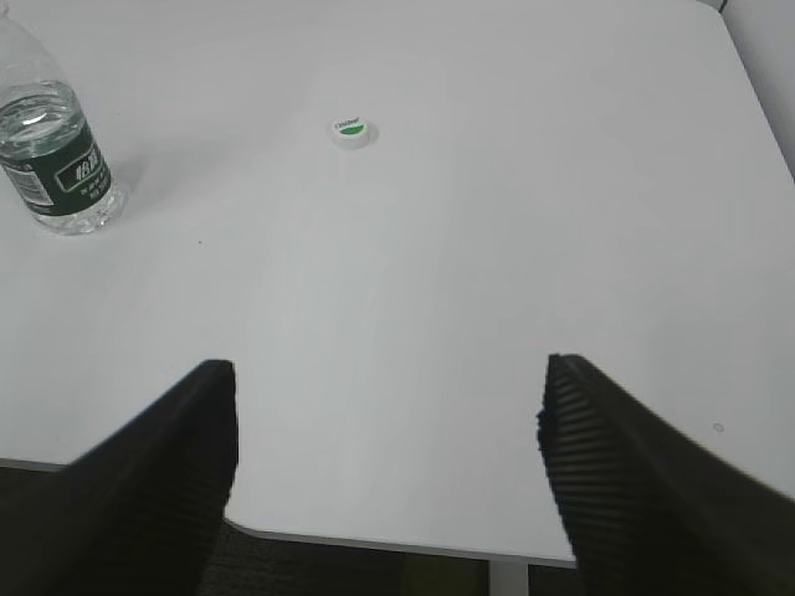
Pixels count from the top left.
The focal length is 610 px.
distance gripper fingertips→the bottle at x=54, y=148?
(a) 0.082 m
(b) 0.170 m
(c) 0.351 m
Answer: (c) 0.351 m
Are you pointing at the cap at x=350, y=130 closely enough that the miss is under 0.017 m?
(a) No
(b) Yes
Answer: (a) No
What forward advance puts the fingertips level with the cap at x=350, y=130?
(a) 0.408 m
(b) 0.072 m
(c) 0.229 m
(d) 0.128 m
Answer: (a) 0.408 m
